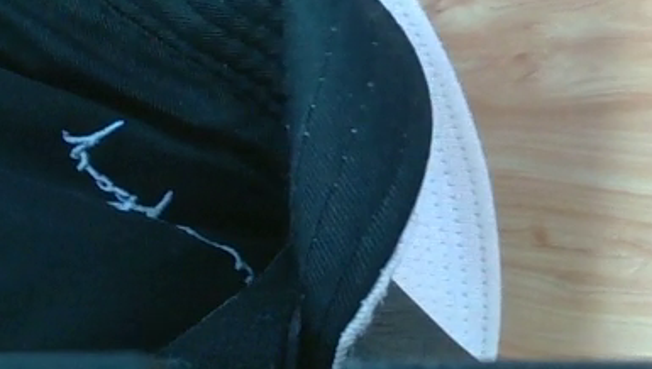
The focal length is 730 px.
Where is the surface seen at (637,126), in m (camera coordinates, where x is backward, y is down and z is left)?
(-0.296, -0.024, -0.131)

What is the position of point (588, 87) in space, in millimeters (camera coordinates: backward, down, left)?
(-306, -42, -113)

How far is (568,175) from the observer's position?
30.6 cm

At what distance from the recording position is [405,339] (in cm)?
8.6

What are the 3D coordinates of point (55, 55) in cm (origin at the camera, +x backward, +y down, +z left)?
(-18.8, -3.3, 6.9)

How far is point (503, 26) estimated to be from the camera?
324 millimetres

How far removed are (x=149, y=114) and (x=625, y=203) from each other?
20.0cm

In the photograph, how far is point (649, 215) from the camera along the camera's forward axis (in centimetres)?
29.1

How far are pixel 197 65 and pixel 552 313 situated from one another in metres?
0.19

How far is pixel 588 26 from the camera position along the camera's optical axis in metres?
0.31

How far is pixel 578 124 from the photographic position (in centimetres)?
30.6

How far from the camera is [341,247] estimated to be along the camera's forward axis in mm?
107

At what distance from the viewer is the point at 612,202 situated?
297 mm

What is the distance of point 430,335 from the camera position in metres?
0.09

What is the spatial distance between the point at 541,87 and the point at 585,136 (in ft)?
0.10
